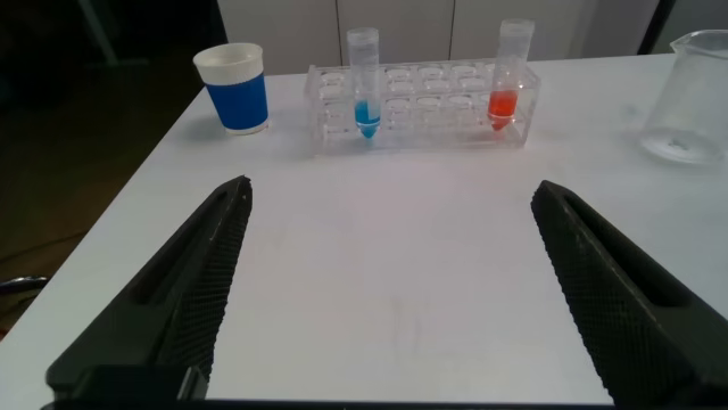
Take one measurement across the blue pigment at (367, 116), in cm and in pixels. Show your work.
Physical span ≈ 3.9 cm
Endpoints: (367, 101), (367, 137)
Apparent span = 137 - 101 = 36 px
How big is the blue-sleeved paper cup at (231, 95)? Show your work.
Physical span ≈ 10.6 cm
Endpoints: (227, 45), (234, 133)
Apparent span = √((234 - 227)² + (133 - 45)²) = 88 px
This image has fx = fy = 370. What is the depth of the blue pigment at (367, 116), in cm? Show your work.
Depth = focal length · physical span / apparent span = 370 · 3.9 / 36 = 40.1 cm
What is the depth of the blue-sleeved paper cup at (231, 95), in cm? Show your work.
Depth = focal length · physical span / apparent span = 370 · 10.6 / 88 = 44.6 cm
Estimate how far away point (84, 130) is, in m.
2.130
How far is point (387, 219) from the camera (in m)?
0.333
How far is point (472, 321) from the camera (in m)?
0.252
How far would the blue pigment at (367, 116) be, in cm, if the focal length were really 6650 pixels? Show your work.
Depth = focal length · physical span / apparent span = 6650 · 3.9 / 36 = 720.4 cm
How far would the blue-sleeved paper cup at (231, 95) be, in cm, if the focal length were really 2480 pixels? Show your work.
Depth = focal length · physical span / apparent span = 2480 · 10.6 / 88 = 298.7 cm
